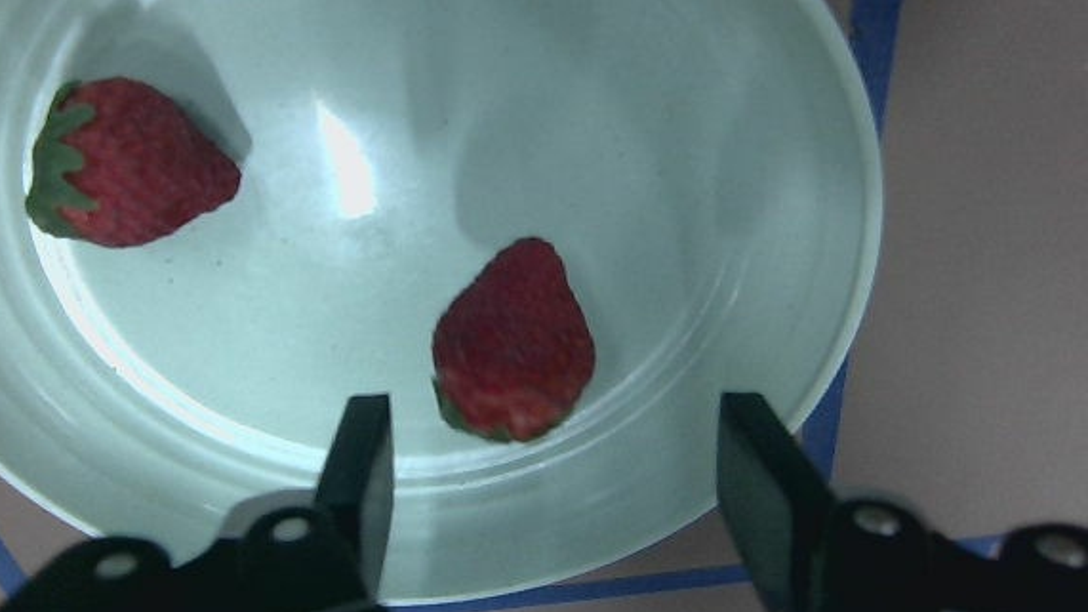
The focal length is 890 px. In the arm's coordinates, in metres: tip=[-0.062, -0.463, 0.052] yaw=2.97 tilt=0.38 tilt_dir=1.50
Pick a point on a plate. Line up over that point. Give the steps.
Plate: at (463, 16)
Where the gripper would land: (545, 334)
Offset right in the picture ≈ -0.014 m
Offset up in the picture ≈ 0.063 m
Picture right, in the arm's axes = (cos(yaw), sin(yaw)) = (cos(2.97), sin(2.97)) = (-0.985, 0.171)
Picture up, in the arm's axes = (-sin(yaw), cos(yaw)) = (-0.171, -0.985)
Move = offset right × picture right + offset up × picture up = -0.014 × (-0.985, 0.171) + 0.063 × (-0.171, -0.985) = (0.003, -0.064) m
Goal = tip + move = (-0.062, -0.463) + (0.003, -0.064) = (-0.059, -0.527) m
Length of the move = √(0.003² + (-0.064)²) = 0.064 m
Lined up to begin with (within 0.02 m)? 0.064 ≥ 0.02, so no
